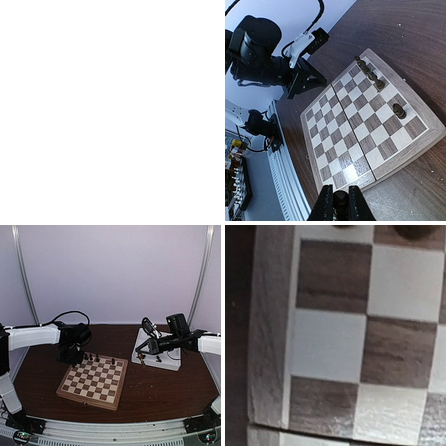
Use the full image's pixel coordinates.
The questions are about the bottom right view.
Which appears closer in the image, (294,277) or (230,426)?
(294,277)

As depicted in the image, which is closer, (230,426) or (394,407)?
(394,407)

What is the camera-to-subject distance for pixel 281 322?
134mm

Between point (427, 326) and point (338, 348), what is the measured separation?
39 mm

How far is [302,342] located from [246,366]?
50mm

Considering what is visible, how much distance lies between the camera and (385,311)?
128mm

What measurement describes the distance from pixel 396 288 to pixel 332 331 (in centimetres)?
3.3

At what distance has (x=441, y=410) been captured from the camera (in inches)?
5.19

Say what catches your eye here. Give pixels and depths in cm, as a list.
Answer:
- board [272, 285]: 13.2 cm

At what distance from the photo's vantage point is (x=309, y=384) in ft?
0.450

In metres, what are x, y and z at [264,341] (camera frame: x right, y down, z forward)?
(-0.032, 0.003, 0.136)

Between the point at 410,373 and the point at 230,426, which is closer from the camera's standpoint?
the point at 410,373

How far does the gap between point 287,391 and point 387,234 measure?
0.082 m

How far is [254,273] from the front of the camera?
5.21 inches

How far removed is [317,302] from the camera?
13.0 cm

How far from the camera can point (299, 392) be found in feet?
0.453

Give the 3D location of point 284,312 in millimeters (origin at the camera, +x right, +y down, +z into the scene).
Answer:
(-22, -10, 133)

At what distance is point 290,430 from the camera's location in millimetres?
144
